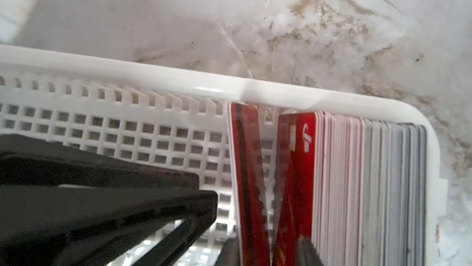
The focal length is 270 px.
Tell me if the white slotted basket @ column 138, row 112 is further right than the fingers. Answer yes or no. no
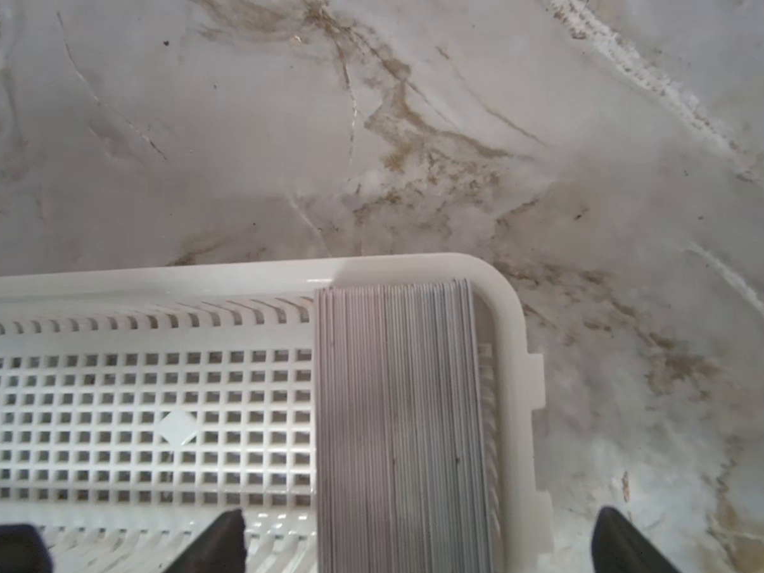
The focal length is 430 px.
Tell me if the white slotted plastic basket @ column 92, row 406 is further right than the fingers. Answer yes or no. no
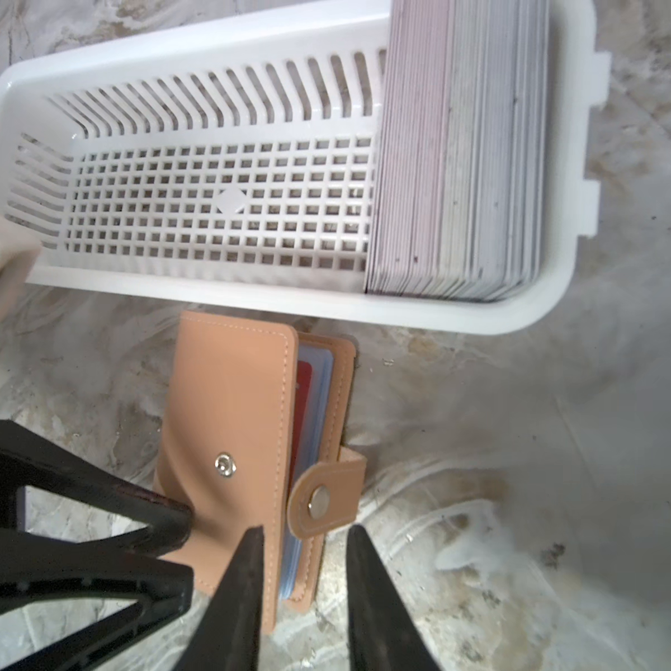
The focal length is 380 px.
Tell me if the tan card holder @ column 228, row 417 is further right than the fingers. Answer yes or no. no
